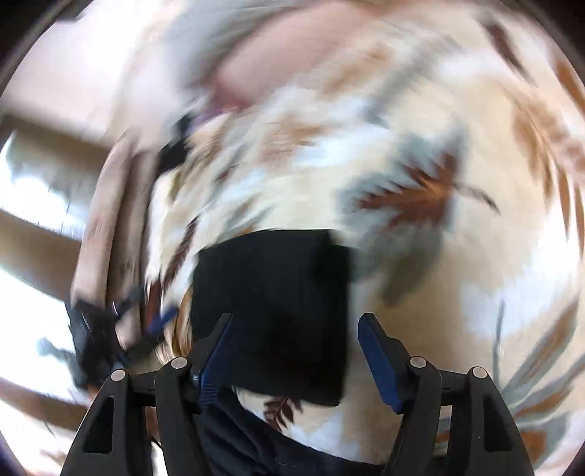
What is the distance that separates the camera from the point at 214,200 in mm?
415

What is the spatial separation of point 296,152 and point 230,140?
0.33 meters

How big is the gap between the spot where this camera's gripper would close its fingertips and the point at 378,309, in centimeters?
6.1

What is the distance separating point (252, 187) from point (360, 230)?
20.0 centimetres

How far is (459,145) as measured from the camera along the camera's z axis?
120 mm

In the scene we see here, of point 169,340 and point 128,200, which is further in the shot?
point 128,200

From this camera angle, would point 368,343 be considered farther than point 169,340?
No

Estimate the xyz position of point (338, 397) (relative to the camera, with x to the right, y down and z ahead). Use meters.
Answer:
(0.034, 0.107, 0.148)

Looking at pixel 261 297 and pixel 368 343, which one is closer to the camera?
pixel 368 343

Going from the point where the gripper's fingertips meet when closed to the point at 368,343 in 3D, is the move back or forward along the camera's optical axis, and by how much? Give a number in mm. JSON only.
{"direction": "back", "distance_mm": 29}

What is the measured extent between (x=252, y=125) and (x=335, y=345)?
47.0 cm

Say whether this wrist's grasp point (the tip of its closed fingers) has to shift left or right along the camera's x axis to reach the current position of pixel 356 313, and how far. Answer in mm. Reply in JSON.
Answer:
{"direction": "right", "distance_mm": 45}

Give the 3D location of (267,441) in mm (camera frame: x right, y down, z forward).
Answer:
(-30, 208, 193)

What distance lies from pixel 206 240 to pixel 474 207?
38.2 centimetres

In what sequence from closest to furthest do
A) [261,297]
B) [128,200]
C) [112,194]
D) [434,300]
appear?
[434,300] < [261,297] < [112,194] < [128,200]

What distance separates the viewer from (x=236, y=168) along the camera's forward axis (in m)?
0.38

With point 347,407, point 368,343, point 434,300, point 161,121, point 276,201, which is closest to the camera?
point 368,343

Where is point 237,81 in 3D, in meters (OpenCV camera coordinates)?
(-0.164, -0.508, 0.486)

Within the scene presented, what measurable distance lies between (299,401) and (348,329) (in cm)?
8.3

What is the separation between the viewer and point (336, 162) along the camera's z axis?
0.22 m

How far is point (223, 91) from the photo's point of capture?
20.82 inches

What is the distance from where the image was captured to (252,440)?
0.651ft

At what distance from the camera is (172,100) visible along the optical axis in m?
0.78

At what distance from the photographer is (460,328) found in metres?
0.10

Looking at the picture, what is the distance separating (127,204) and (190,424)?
2.511 ft

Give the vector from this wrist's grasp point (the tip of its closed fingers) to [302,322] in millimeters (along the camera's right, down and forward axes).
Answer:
(6, 12, 36)

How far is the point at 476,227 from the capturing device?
0.11 m
